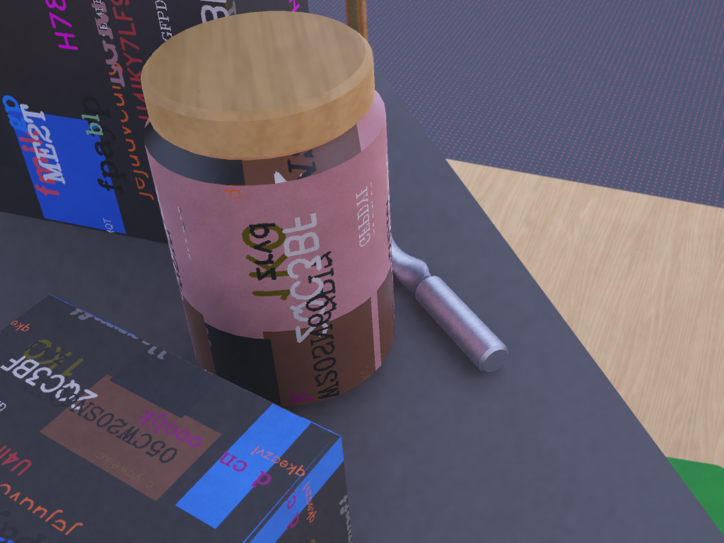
Range to the jar at (275, 200) (metres)?
about 0.248 m

For this image, determine the depth of the point at (136, 44). Use metres.
about 0.322 m

depth from camera for the point at (129, 298)
Use metres.
about 0.356 m

From this vantage point, how far off is the point at (314, 222) (metres)?
about 0.256 m

What distance separates the point at (111, 215) from the camera (metres)?
about 0.382 m

Out of the point at (660, 320) and the point at (350, 341), which one is the farther away?
the point at (660, 320)

